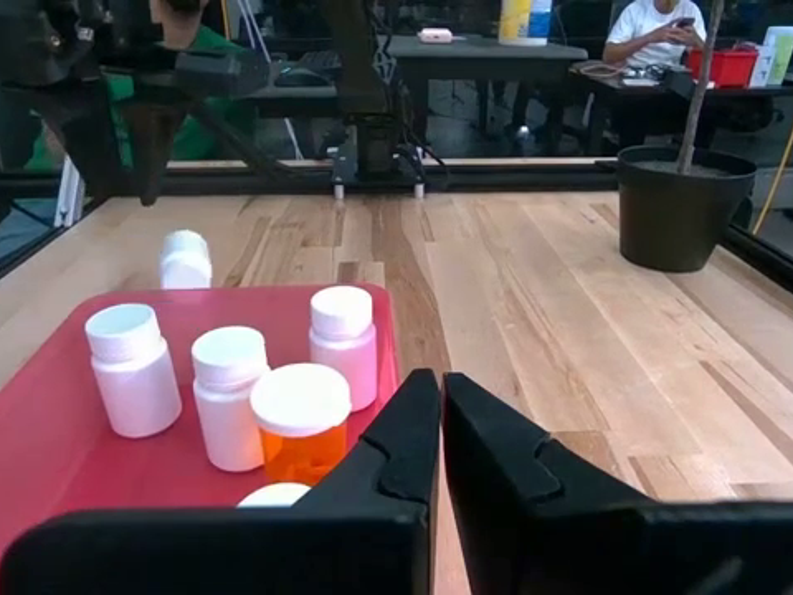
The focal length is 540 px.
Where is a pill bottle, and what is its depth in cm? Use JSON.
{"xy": [129, 346], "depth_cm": 28.8}
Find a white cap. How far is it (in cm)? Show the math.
Location: (298, 399)
Endpoints: (253, 410), (347, 391)
Apparent size = √((347 - 253)² + (410 - 391)²) = 96 px
Real size ≈ 4.2 cm
Depth = focal length · real size / apparent size = 540 · 4.2 / 96 = 23.6 cm
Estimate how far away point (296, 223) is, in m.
0.647
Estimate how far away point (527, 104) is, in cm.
344.8
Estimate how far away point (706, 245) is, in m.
0.505
